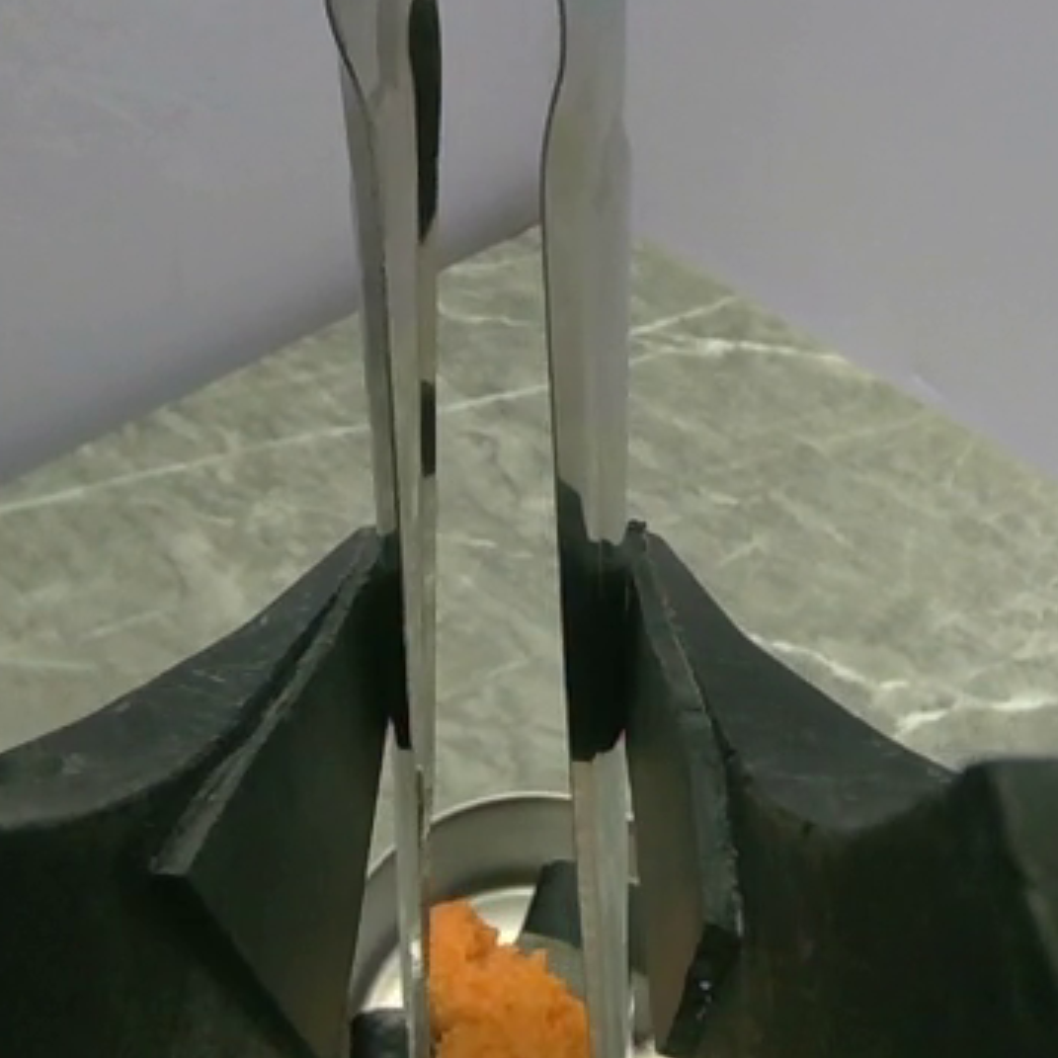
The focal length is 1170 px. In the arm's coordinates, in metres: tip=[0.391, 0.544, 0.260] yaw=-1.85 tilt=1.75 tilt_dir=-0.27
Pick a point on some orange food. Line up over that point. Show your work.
Orange food: pixel (508, 1020)
Spot straight below the gripper: (496, 1007)
Offset right in the picture ≈ 0.002 m
Offset up in the picture ≈ -0.002 m
Picture right, in the arm's axes = (cos(yaw), sin(yaw)) = (cos(-1.85), sin(-1.85)) = (-0.276, -0.961)
Picture up, in the arm's axes = (-sin(yaw), cos(yaw)) = (0.961, -0.276)
Move = offset right · picture right + offset up · picture up = 0.002 · (-0.276, -0.961) + (-0.002) · (0.961, -0.276) = (-0.002, -0.001) m
Target = tip + move = (0.391, 0.544) + (-0.002, -0.001) = (0.389, 0.543) m
Distance to move = √((-0.002)² + (-0.001)²) = 0.002 m
Lined up to begin with (within 0.02 m)? 0.002 < 0.02, so yes
